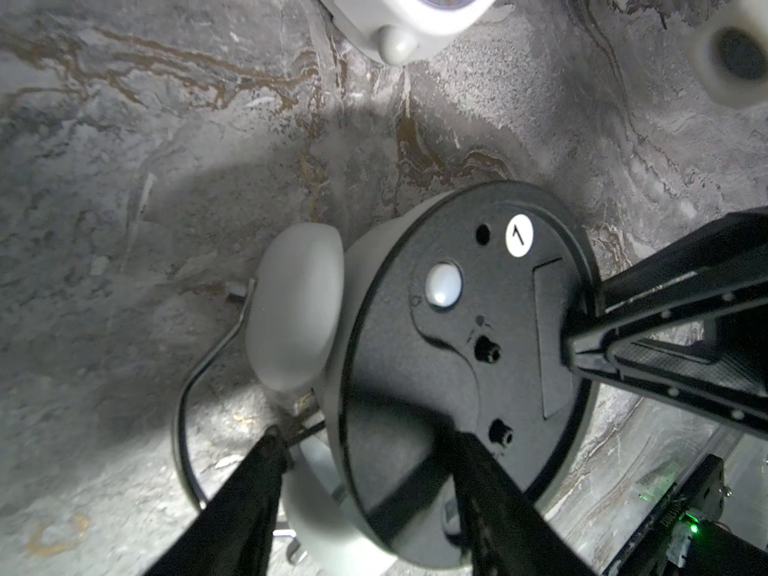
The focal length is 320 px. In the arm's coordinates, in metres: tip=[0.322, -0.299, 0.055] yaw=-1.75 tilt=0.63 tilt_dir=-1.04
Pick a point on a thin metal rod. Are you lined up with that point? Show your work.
Thin metal rod: at (196, 495)
Spot straight below the gripper: (370, 455)
Error right in the image ≈ -0.045 m
Error up in the image ≈ -0.024 m
Image right, in the arm's axes = (cos(yaw), sin(yaw)) = (cos(-1.75), sin(-1.75)) = (-0.178, -0.984)
Image up, in the arm's axes = (-sin(yaw), cos(yaw)) = (0.984, -0.178)
Move = error right × image right + error up × image up = -0.045 × (-0.178, -0.984) + (-0.024) × (0.984, -0.178) = (-0.016, 0.049) m
Goal = tip + move = (0.322, -0.299) + (-0.016, 0.049) = (0.306, -0.250) m
Length of the move = √((-0.016)² + 0.049²) = 0.052 m
Lined up (within 0.02 m)? 0.052 ≥ 0.02, so no
